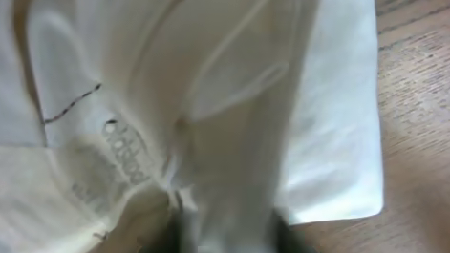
How far to go forward till I'm level with the white cloth at (172,21), in cm? Use a full sentence.
Projected onto the approach axis, the distance from the fingertips to the white cloth at (172,21) comes to 8 centimeters.

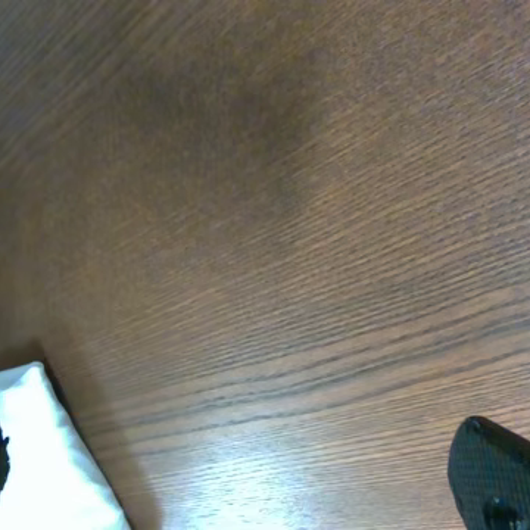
How far to go forward till I'm level with the white cloth at (58,495), in cm? Use a full sentence.
Projected onto the approach axis, the distance from the fingertips to the white cloth at (58,495) comes to 15 centimeters.

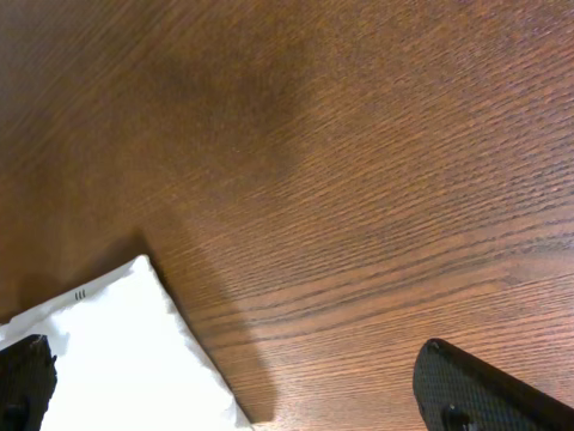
How far to go forward till I'm level with the white cloth at (140,382), in cm? Use a full sentence.
Projected onto the approach axis, the distance from the fingertips to the white cloth at (140,382) comes to 13 centimeters.

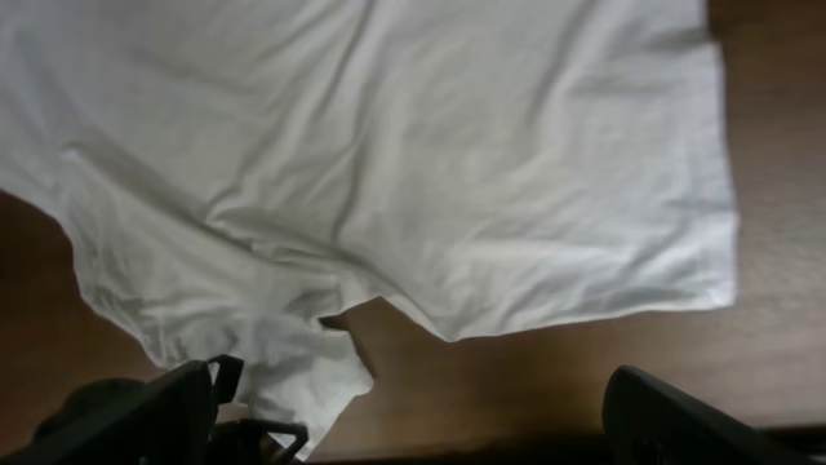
How far to go forward till I'm level with the white cloth at (291,159), in cm? Use a full sentence.
Projected onto the approach axis, the distance from the fingertips to the white cloth at (291,159) comes to 28 centimeters.

